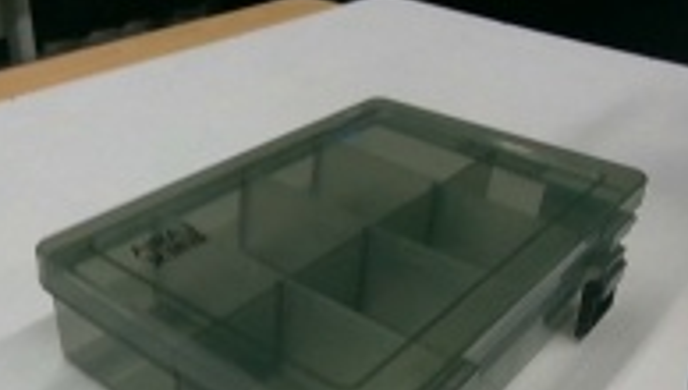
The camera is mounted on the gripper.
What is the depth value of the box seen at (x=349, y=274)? 0.284 m
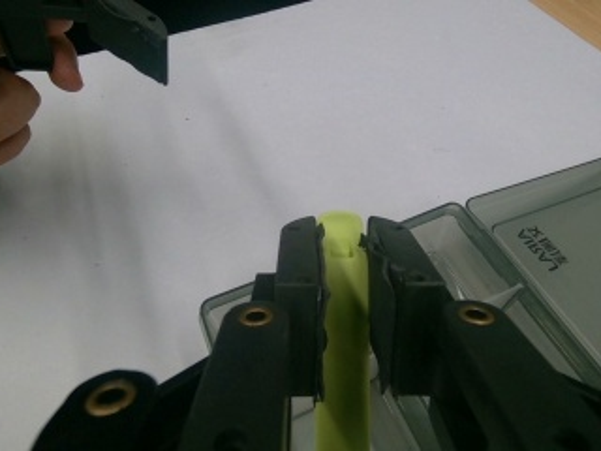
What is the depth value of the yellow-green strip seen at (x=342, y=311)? 0.087 m
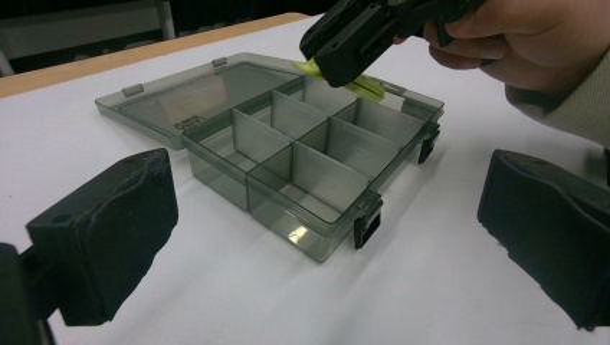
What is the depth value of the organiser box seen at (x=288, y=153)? 0.224 m
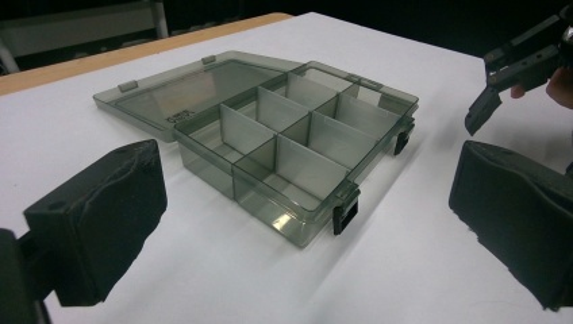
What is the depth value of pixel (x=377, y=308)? 0.172 m
